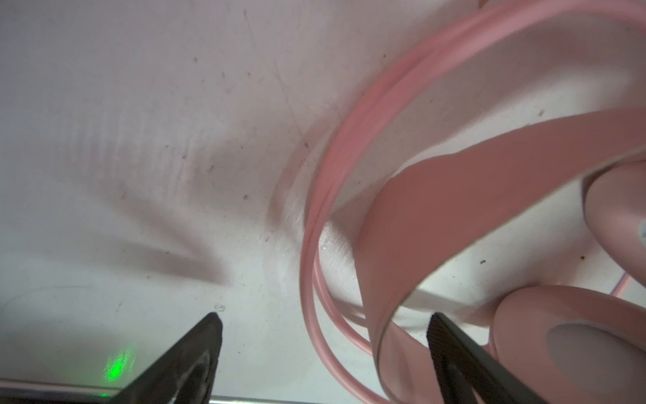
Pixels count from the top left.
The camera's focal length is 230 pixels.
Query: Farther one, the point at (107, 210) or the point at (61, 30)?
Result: point at (107, 210)
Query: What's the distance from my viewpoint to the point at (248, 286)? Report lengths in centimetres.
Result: 11.5
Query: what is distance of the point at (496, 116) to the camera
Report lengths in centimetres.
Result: 9.8
